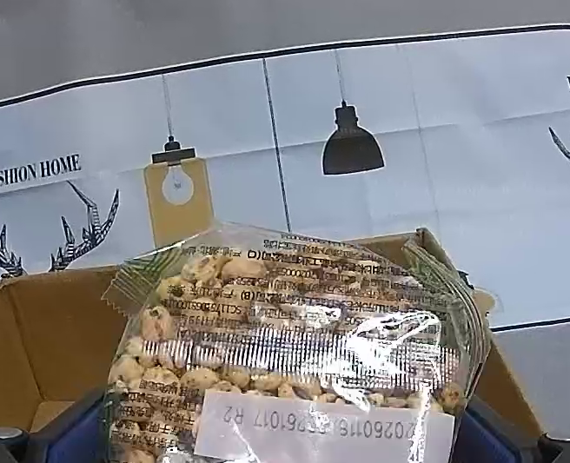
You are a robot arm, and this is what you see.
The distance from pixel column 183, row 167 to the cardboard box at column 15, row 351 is 27 centimetres.
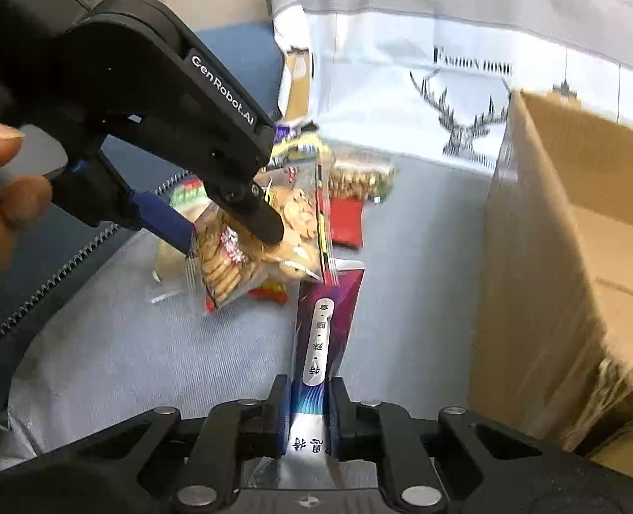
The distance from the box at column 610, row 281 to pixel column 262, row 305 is 28 centimetres.
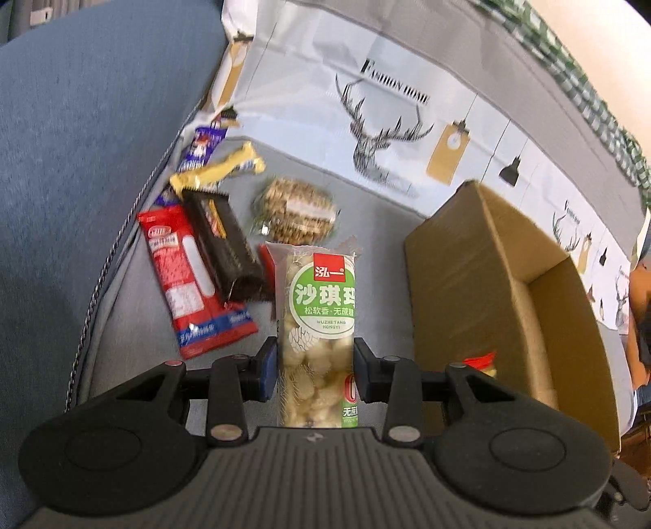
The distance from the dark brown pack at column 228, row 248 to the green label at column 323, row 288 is 13 centimetres.
